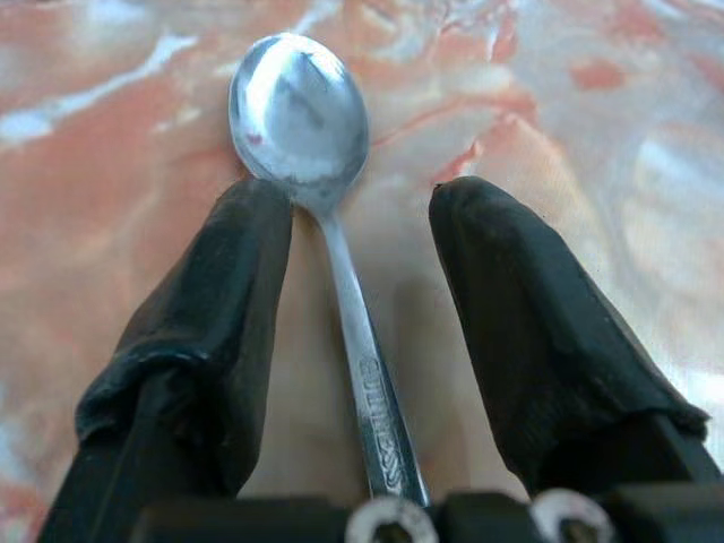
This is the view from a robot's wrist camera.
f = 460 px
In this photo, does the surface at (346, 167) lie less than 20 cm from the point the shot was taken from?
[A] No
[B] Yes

[B]

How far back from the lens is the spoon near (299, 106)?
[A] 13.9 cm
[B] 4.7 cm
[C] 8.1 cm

[A]

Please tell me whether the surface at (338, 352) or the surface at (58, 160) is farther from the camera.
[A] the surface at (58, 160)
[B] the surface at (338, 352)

[A]

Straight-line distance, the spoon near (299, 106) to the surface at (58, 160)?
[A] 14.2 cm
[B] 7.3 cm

[B]

